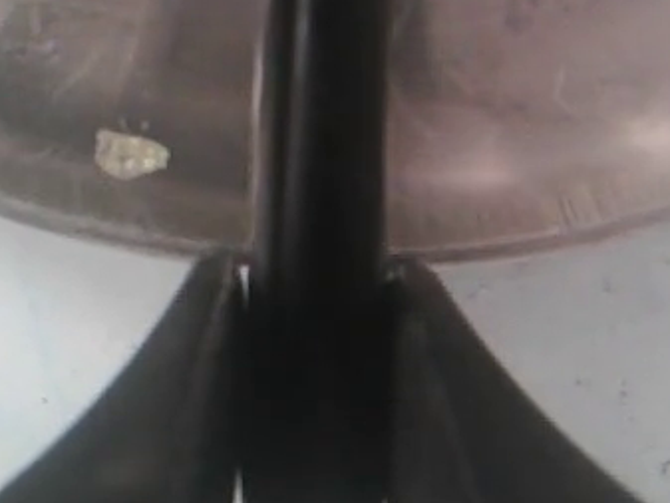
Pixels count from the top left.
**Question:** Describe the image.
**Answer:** A blurry dark gripper and upright black bar are in front of a shiny, pinkish-brown curved-edged object with a small pale yellowish piece on it, over a whitish surface.

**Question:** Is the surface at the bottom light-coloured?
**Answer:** Yes, it is whitish.

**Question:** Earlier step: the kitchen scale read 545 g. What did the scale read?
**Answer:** 545 g

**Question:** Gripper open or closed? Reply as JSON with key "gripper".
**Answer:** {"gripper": "closed"}

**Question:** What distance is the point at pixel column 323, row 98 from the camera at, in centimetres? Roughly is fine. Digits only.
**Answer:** 11

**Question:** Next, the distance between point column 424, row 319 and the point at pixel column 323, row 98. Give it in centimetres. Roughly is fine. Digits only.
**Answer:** 3

